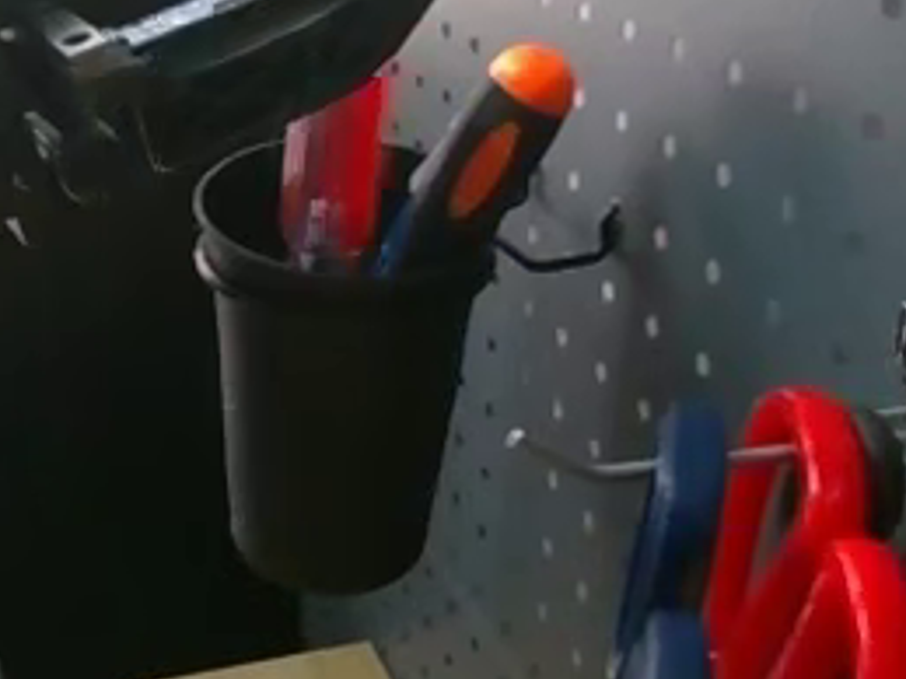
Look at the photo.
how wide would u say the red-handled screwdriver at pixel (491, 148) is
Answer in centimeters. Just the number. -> 2.5
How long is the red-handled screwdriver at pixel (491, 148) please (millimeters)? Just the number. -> 70
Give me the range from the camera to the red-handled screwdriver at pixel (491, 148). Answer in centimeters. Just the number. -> 35.2
